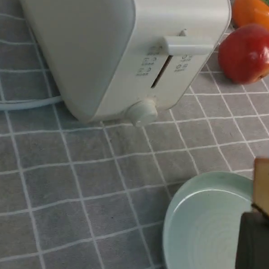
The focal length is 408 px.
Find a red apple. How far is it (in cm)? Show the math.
Pixel: (247, 53)
Edges: (233, 32), (264, 77)
Apparent size = sqrt((264 - 233)^2 + (77 - 32)^2) = 55 px
Real size ≈ 7.3 cm
Depth = focal length * real size / apparent size = 408 * 7.3 / 55 = 54.2 cm
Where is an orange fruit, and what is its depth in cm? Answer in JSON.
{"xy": [259, 7], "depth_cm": 61.5}
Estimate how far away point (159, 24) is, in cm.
33.3
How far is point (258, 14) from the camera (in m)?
0.617
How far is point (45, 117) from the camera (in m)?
0.418
